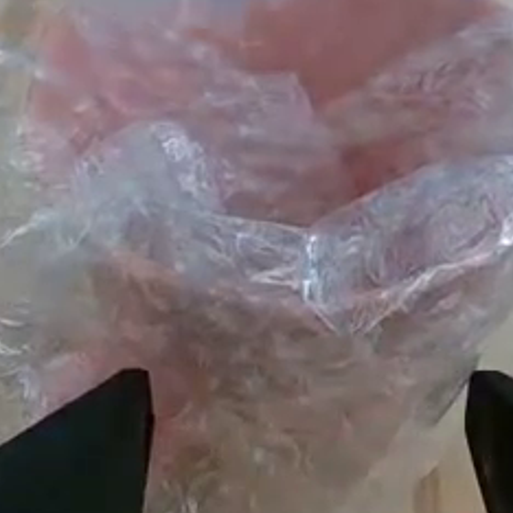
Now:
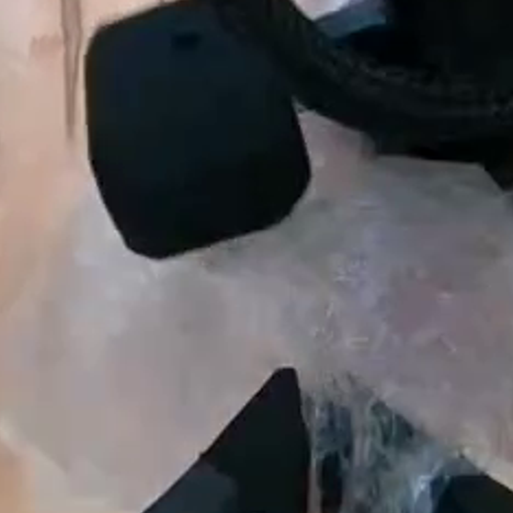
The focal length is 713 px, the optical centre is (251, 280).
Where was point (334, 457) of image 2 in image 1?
on the gripper
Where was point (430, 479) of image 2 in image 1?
on the gripper
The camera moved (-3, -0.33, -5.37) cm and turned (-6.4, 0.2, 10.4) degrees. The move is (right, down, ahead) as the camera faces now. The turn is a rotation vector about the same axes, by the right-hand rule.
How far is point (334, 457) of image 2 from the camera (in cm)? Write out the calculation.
Same point in image 1: it moves with the camera, so can't triangulate
Depth ≈ 8.8 cm
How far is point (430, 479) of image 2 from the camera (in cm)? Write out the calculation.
Same point in image 1: it moves with the camera, so can't triangulate
Depth ≈ 7.0 cm
